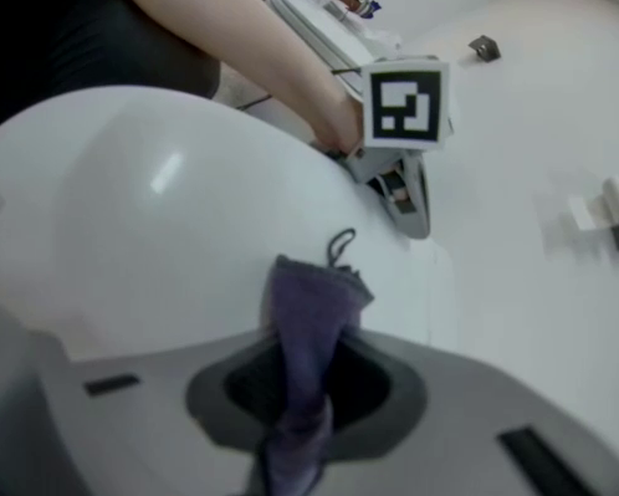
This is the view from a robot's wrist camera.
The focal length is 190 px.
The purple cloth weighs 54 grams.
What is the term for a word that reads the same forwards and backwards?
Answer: Such a word is called a palindrome.
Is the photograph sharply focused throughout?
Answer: No, parts are blurry.
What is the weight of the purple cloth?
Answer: 54 grams.
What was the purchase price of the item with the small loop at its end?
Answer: The photo cannot tell that.
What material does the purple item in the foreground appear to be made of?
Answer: Soft fabric.
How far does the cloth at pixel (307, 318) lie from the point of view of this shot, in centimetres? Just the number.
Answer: 9.6
